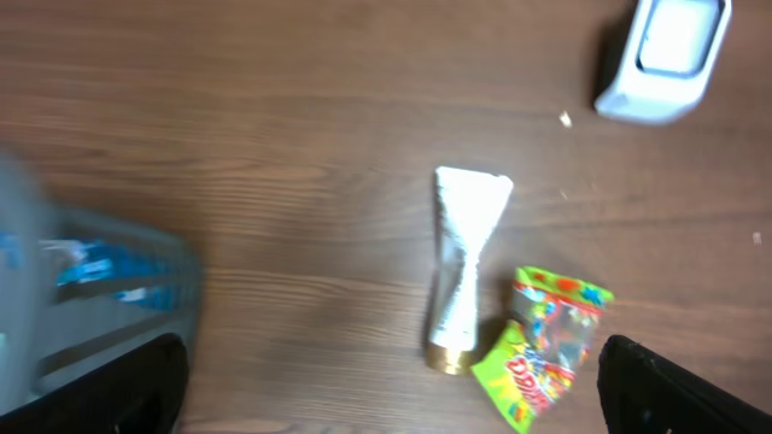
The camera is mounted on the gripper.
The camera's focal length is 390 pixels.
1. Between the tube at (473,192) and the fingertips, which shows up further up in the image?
In the image, the tube at (473,192) appears further up.
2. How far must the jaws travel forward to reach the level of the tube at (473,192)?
Still 13.1in.
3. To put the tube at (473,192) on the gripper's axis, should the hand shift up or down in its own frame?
The gripper should go down.
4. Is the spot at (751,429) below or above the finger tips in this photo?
The spot at (751,429) appears below the finger tips in the photo.
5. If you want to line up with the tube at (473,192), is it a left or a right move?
I'd say right.
